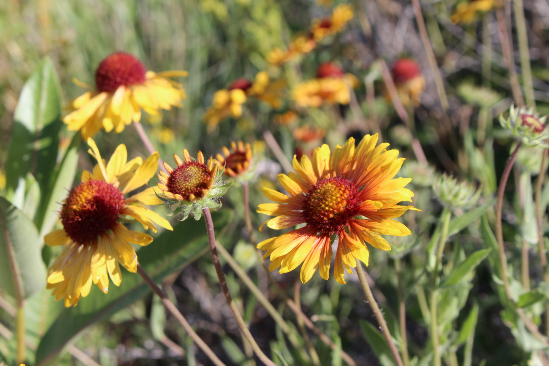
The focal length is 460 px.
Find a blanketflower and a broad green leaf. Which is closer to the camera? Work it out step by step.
Blanketflower: at (103, 225), depth ≈ 18.4 cm
Broad green leaf: at (132, 283), depth ≈ 21.4 cm
Depths: 18.4 < 21.4
Closer to the camera: blanketflower
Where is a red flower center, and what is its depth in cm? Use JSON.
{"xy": [91, 211], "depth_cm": 17.9}
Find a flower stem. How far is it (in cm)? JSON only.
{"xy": [499, 219], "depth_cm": 18.4}
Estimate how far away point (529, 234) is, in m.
0.21
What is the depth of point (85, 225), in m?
0.18
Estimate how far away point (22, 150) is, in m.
0.25
